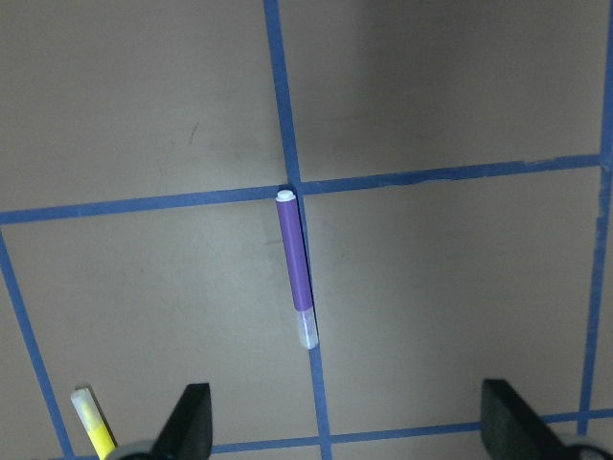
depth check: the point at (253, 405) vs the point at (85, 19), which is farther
The point at (253, 405).
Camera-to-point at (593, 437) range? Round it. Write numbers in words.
Forty centimetres.
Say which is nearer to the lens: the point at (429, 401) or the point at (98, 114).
The point at (98, 114).
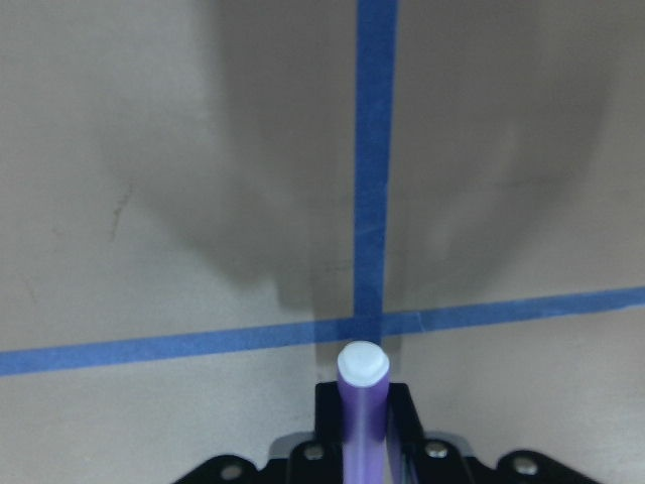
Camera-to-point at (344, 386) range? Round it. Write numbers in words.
Fourteen centimetres.
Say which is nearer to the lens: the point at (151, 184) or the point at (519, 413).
The point at (151, 184).
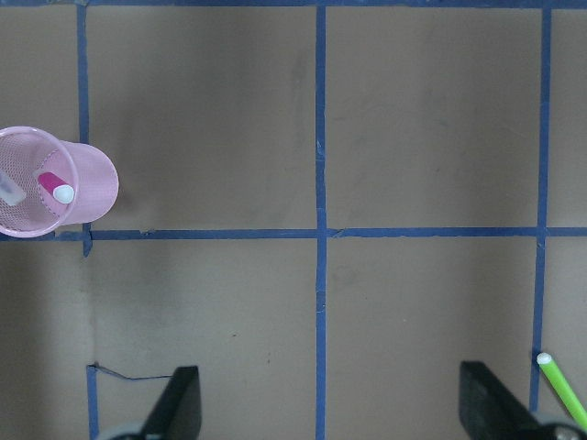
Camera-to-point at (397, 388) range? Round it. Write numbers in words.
Forty-six centimetres.
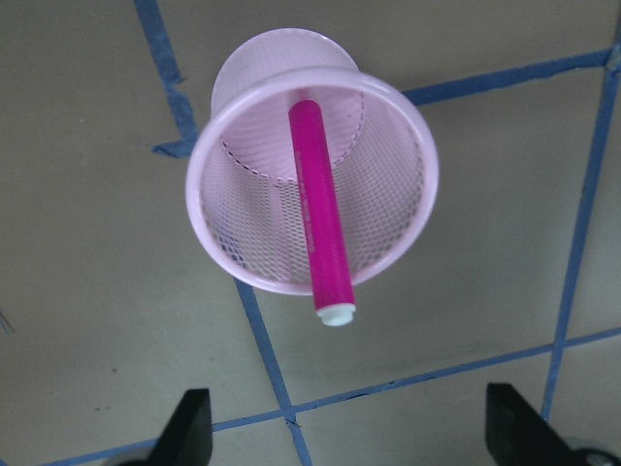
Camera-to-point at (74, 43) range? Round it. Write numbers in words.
Twenty-one centimetres.
